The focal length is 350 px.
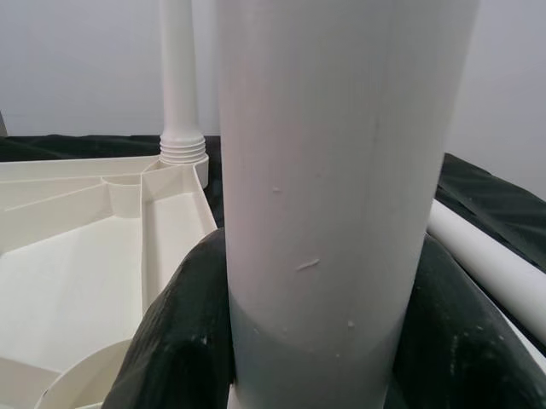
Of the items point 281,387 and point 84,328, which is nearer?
point 281,387

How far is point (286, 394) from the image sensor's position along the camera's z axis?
63mm

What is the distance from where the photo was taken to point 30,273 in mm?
225

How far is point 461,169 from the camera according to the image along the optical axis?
510mm

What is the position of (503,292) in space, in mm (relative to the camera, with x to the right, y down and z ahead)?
(164, 65, 244)

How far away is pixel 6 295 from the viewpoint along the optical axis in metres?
0.205

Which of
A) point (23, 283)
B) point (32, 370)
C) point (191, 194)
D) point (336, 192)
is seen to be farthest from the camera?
point (191, 194)

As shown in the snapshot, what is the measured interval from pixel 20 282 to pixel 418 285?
0.801ft

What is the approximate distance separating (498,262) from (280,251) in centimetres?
26.5

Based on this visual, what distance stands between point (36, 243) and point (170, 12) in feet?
0.733

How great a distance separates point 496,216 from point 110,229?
1.291 feet

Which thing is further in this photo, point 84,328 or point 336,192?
point 84,328

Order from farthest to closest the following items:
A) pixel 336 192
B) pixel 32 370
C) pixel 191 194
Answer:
pixel 191 194 → pixel 32 370 → pixel 336 192

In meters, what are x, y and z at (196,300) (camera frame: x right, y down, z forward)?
(-0.013, 0.017, 0.060)

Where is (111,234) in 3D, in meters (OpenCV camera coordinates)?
(-0.129, 0.027, 0.274)

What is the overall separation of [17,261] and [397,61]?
0.275 m

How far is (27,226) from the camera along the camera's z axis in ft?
0.852

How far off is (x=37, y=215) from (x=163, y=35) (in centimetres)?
18.9

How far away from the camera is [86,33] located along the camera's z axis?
48.0 cm

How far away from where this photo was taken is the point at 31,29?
1.562 ft

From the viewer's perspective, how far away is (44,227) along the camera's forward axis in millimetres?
263

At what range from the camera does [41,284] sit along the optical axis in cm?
21.7

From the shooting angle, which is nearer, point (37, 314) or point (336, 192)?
point (336, 192)
